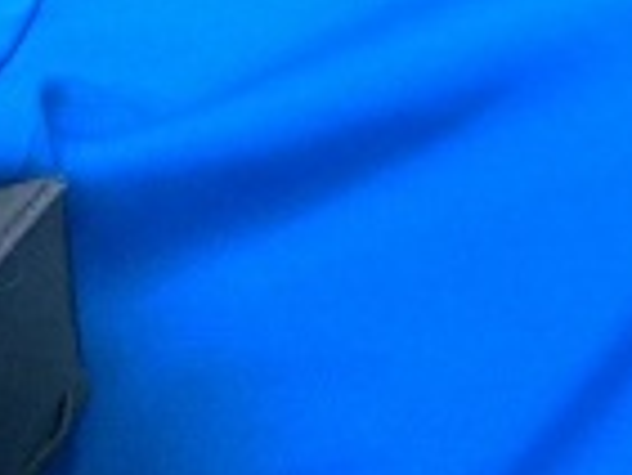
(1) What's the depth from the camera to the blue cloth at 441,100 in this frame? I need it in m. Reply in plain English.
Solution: 0.100 m, roughly.
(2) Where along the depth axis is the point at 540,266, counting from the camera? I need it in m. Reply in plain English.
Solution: Maybe 0.093 m.
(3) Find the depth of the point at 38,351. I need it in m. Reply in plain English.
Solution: It's roughly 0.083 m from the lens.
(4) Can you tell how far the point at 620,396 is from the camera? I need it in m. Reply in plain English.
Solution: I'd estimate 0.089 m.
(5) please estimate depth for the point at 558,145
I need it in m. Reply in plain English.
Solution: Depth: 0.099 m.
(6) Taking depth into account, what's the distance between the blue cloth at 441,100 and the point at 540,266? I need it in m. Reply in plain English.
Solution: Approximately 0.020 m.
